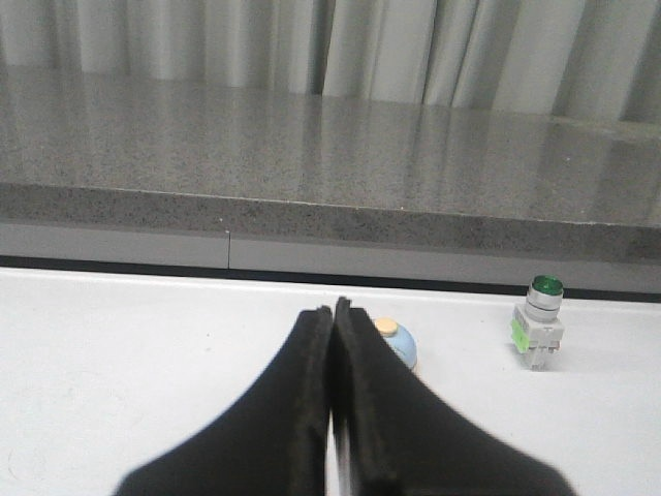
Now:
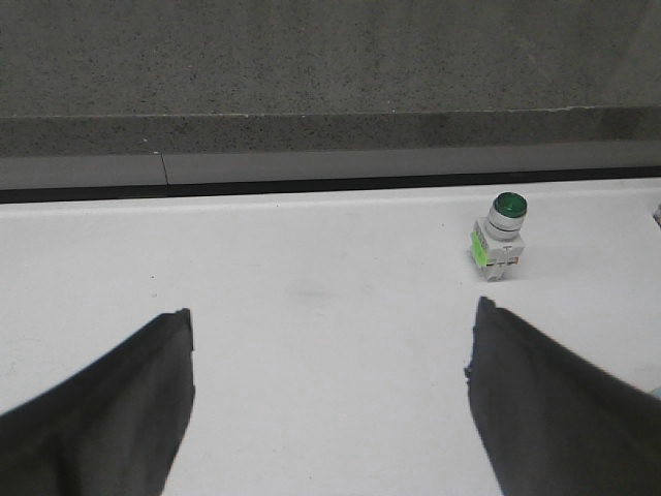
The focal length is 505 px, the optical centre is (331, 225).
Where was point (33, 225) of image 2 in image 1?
[106, 289]
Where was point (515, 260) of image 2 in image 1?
[556, 346]
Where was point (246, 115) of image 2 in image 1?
[309, 203]
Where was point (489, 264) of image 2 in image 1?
[531, 346]
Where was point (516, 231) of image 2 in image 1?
[555, 313]
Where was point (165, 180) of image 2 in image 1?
[227, 263]
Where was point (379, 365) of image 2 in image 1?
hidden
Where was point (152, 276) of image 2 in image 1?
[207, 335]
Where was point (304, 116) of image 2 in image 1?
[358, 208]
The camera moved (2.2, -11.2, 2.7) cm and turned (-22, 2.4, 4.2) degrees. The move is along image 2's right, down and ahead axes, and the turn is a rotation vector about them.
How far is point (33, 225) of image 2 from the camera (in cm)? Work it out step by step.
In image 1: (106, 289)
Lens distortion: small
Without the rotation = (106, 289) rotated by (22, -2.4, -4.2) degrees = (73, 109)
Disparity in y = 109 − 225 = -116 px
Pixels from centre = 109 − 225 = -116 px
Depth = (focal length × move down − pixels from centre × move ahead) ÷ disparity = (505 × (-11.2) − (-116) × 2.7) ÷ (-116) = (-5656 − (-313.2)) ÷ (-116) = -5342.8 ÷ (-116) = 46.1 cm
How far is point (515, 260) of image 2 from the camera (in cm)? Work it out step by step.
In image 1: (556, 346)
Lens distortion: small
Without the rotation = (556, 346) rotated by (22, -2.4, -4.2) degrees = (530, 133)
Disparity in y = 133 − 260 = -127 px
Pixels from centre = 133 − 225 = -92 px
Depth = (focal length × move down − pixels from centre × move ahead) ÷ disparity = (505 × (-11.2) − (-92) × 2.7) ÷ (-127) = (-5656 − (-248.4)) ÷ (-127) = -5407.6 ÷ (-127) = 42.6 cm
